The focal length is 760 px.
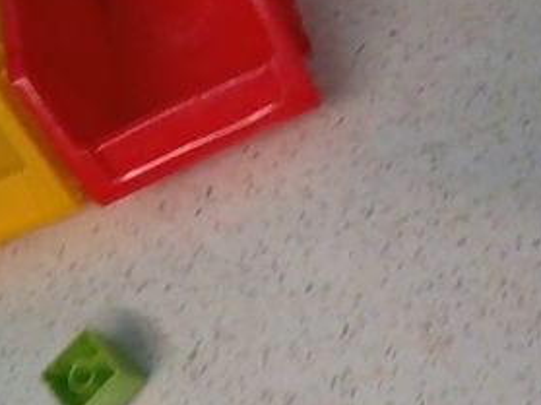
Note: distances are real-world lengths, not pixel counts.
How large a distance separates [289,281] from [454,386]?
93 millimetres

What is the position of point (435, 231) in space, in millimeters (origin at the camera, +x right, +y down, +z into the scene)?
(72, 12, 329)

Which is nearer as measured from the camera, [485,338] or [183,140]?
[485,338]

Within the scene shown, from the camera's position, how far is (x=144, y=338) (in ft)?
1.22

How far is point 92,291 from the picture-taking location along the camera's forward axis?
0.40m

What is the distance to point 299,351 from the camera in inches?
13.08

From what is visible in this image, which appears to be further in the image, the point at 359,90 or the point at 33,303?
the point at 33,303

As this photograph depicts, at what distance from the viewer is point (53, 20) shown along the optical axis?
405 millimetres

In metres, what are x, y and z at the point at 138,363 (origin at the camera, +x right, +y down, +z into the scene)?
(-0.062, 0.076, 0.366)

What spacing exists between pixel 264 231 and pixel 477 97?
0.12m

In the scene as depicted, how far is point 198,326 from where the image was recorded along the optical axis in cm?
36.1

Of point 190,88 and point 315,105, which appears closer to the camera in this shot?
point 315,105

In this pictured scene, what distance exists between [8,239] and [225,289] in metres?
0.14

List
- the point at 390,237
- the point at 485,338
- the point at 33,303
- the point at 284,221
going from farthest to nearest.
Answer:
the point at 33,303, the point at 284,221, the point at 390,237, the point at 485,338

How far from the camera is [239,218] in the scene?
1.239ft

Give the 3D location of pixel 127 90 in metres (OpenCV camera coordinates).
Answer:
(-0.075, -0.059, 0.437)

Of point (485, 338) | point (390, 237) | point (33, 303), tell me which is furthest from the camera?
point (33, 303)

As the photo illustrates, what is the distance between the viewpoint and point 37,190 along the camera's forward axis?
1.253 feet

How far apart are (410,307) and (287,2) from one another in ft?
0.52

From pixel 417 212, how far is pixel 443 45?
88 mm

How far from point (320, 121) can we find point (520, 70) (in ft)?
0.32

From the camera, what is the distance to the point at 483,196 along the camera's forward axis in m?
0.33

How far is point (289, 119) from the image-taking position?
35.3 cm
